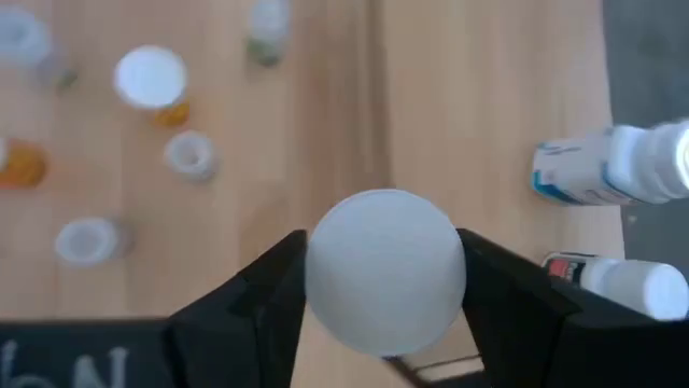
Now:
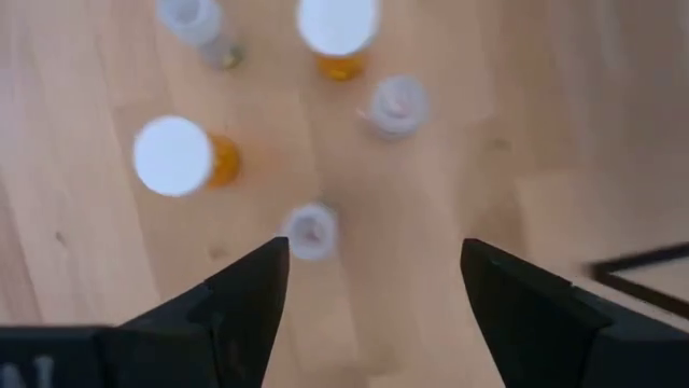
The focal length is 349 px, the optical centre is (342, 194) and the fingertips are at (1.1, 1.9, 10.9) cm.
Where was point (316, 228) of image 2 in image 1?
[91, 238]
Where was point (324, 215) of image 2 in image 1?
[102, 226]
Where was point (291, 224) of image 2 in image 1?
[65, 231]
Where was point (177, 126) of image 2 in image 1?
out of view
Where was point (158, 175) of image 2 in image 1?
out of view
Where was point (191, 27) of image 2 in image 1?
[17, 47]
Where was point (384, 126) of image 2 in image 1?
[174, 166]
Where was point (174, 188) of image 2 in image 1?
out of view
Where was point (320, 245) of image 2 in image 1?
[93, 251]
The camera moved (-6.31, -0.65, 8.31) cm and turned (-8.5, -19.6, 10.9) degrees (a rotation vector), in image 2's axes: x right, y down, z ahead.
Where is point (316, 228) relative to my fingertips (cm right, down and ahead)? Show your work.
Same point in image 1: (91, 238)
Lens distortion: small
Corrected for the turn = (91, 238) rotated by (8.5, 19.6, -10.9) degrees = (248, 212)
Parallax in x = 248 - 316 = -68 px
Pixels from centre = 248 - 342 = -94 px
Depth = (focal length × move right - pixels from centre × move ahead) / parallax = (349 × (-6.31) - (-94) × 8.31) / (-68) = (-2202.19 - (-781.14)) / (-68) = -1421.05 / (-68) = 20.9 cm
Right of the camera = (x - centre x) × depth / focal length = (316 - 342) × 20.9 / 349 = -1.6 cm
Down from the camera = (y - centre y) × depth / focal length = (228 - 194) × 20.9 / 349 = 2.0 cm
Offset = (right, down, depth) - fingertips = (-1.6, 2.0, 20.9) - (1.1, 1.9, 10.9) = (-2.7, 0.1, 10.0) cm
Between the fingers? no
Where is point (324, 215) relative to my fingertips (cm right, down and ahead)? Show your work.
Same point in image 1: (102, 226)
Lens distortion: small
Corrected for the turn = (102, 226) rotated by (8.5, 19.6, -10.9) degrees = (254, 201)
Parallax in x = 254 - 324 = -70 px
Pixels from centre = 254 - 342 = -88 px
Depth = (focal length × move right - pixels from centre × move ahead) / parallax = (349 × (-6.31) - (-88) × 8.31) / (-70) = (-2202.19 - (-731.28)) / (-70) = -1470.91 / (-70) = 21.0 cm
Right of the camera = (x - centre x) × depth / focal length = (324 - 342) × 21.0 / 349 = -1.1 cm
Down from the camera = (y - centre y) × depth / focal length = (215 - 194) × 21.0 / 349 = 1.3 cm
Offset = (right, down, depth) - fingertips = (-1.1, 1.3, 21.0) - (1.1, 1.9, 10.9) = (-2.2, -0.6, 10.1) cm
Between the fingers? no
